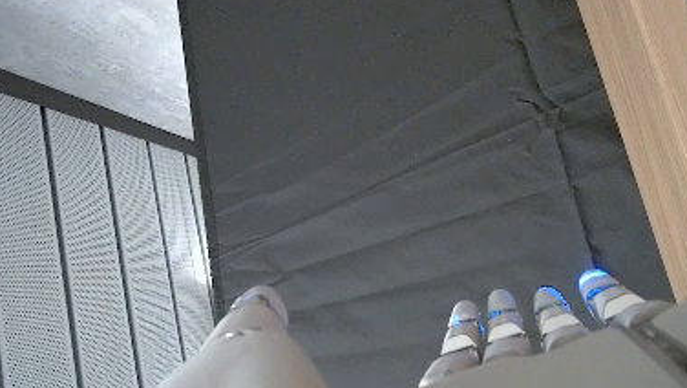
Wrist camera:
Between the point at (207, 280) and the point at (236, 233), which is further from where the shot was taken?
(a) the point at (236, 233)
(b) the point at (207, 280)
(b) the point at (207, 280)
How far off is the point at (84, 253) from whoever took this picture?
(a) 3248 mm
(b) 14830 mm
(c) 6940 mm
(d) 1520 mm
(d) 1520 mm
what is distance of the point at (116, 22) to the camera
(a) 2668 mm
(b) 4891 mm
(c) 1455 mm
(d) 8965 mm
(c) 1455 mm
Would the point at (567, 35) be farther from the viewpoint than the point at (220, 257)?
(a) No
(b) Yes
(a) No
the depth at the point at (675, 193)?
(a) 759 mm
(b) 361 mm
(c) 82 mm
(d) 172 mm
(b) 361 mm
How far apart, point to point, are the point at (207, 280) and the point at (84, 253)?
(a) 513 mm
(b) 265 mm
(a) 513 mm
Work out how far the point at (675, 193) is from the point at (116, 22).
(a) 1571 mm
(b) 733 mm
(a) 1571 mm
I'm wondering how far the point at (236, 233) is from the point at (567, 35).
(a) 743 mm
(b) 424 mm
(a) 743 mm
